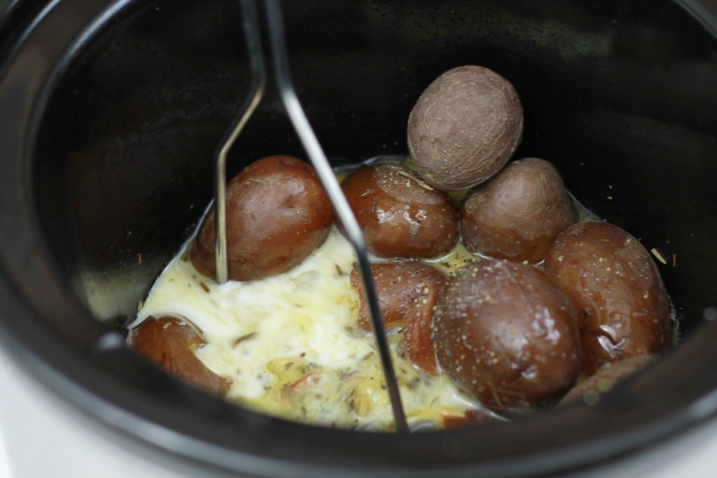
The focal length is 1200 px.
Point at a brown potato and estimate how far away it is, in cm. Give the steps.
Location: (506, 334)
Endpoints: (456, 271), (557, 396)
Size in pixels = √((557 − 456)² + (396 − 271)²) = 161 px
Physical size ≈ 6.3 cm
Depth = focal length × physical size ÷ size in pixels = 1200 × 6.3 ÷ 161 = 47.0 cm
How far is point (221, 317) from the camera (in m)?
0.555
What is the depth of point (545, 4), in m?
0.555
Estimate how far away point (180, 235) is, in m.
0.601
